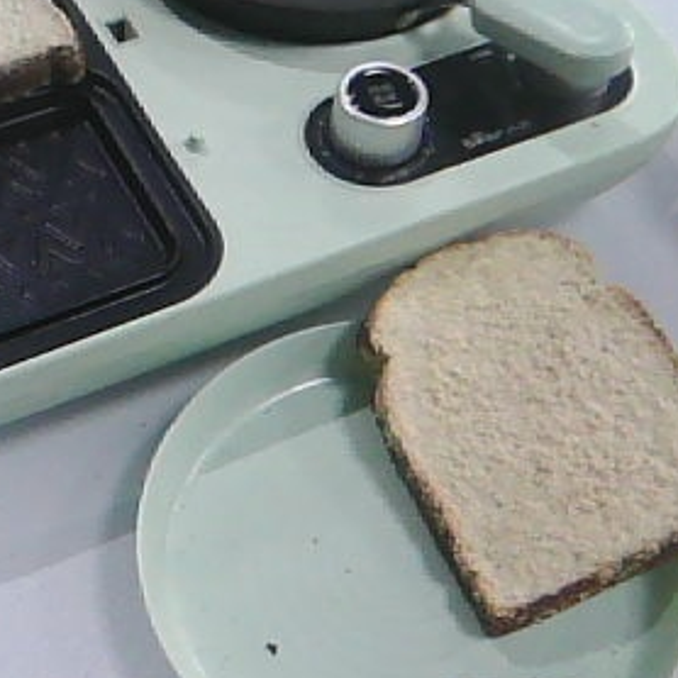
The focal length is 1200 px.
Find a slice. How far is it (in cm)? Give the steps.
Pixel: (564, 454)
Endpoints: (477, 243), (641, 570)
Apparent size = √((641 − 477)² + (570 − 243)²) = 366 px
Physical size ≈ 13.6 cm
Distance from the camera = focal length × physical size / apparent size = 1200 × 13.6 / 366 = 44.6 cm
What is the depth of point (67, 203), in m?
0.431
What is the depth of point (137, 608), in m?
0.413
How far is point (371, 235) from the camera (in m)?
0.429
